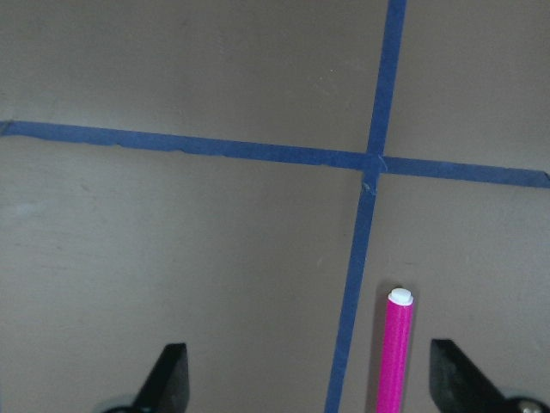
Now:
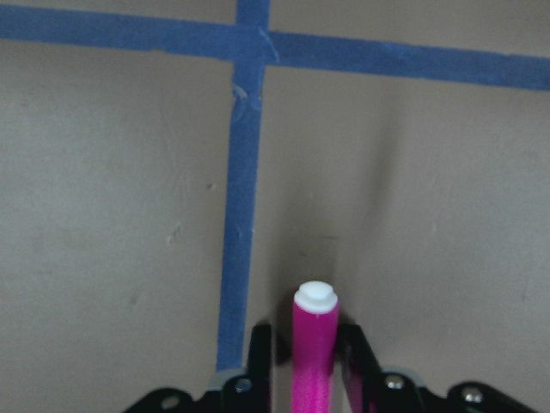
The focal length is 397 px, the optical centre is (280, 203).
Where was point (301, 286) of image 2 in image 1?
[392, 290]
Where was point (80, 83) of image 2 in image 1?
[281, 180]
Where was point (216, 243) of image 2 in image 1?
[344, 266]
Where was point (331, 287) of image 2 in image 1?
[409, 292]
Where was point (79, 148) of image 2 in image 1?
[276, 214]
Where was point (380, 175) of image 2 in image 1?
[438, 229]
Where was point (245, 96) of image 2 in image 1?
[368, 188]
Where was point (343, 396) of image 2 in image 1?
[411, 358]
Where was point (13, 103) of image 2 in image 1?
[244, 190]
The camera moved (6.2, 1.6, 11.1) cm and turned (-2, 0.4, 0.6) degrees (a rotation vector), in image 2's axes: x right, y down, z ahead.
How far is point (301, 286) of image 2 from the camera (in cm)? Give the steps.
In image 1: (392, 290)
Lens distortion: small
With the camera's turn undone = (392, 290) rotated by (2, -0.4, -0.6) degrees = (389, 274)
Parallax in x = 389 - 301 = 88 px
Pixels from centre = 389 - 280 = 109 px
Depth = (focal length * move right - pixels from centre * move ahead) / parallax = (397 * 6.2 - 109 * 11.1) / 88 = (2461.4 - 1209.9) / 88 = 1251.5 / 88 = 14.2 cm
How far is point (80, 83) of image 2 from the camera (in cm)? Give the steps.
In image 1: (281, 180)
Lens distortion: small
With the camera's turn undone = (281, 180) rotated by (2, -0.4, -0.6) degrees = (278, 166)
Parallax in x = 278 - 80 = 198 px
Pixels from centre = 278 - 280 = -2 px
Depth = (focal length * move right - pixels from centre * move ahead) / parallax = (397 * 6.2 - (-2) * 11.1) / 198 = (2461.4 - (-22.2)) / 198 = 2483.6 / 198 = 12.5 cm
